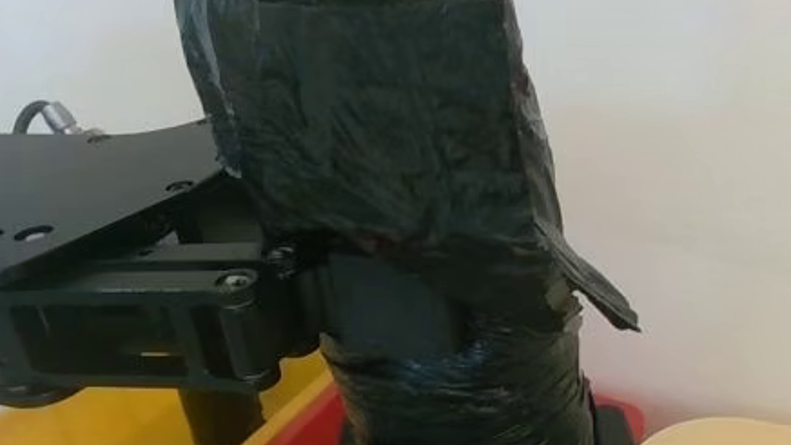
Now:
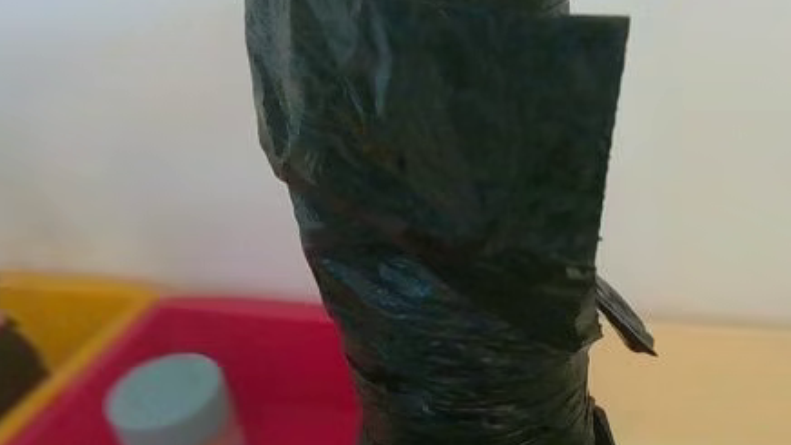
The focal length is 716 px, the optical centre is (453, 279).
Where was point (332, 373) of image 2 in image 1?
out of view
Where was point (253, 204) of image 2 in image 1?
hidden
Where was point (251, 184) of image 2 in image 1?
hidden
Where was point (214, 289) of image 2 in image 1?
hidden
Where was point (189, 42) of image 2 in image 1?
hidden
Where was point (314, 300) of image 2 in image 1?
hidden
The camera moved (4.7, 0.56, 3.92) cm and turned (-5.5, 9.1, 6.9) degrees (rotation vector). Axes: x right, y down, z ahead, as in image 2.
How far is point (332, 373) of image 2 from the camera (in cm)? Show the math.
Match in image 1: out of view, so can't triangulate
Depth by eye ≈ 39.0 cm
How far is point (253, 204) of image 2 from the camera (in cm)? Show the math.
Match in image 1: hidden, so can't triangulate
Depth by eye ≈ 38.4 cm
